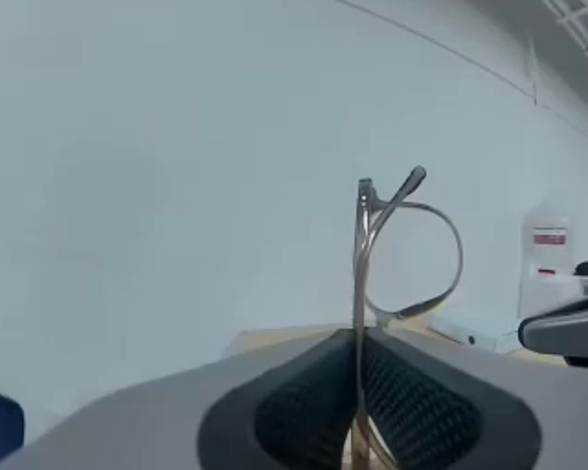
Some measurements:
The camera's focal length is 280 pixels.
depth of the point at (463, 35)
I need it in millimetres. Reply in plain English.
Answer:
Measured from the camera, the point at (463, 35) is 1175 mm away.
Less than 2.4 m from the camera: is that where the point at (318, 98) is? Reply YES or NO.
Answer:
YES
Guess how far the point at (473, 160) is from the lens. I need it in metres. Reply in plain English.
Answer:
The z-distance from the camera to the point at (473, 160) is 1.223 m.
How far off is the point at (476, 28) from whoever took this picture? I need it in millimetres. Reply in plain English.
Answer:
The point at (476, 28) sits 1212 mm from the camera.
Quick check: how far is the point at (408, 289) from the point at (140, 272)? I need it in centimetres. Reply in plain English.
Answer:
The point at (408, 289) and the point at (140, 272) are 100.5 cm apart.
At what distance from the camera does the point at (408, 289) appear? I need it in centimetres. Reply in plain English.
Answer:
Along the camera's viewing axis, the point at (408, 289) is 112.9 cm out.
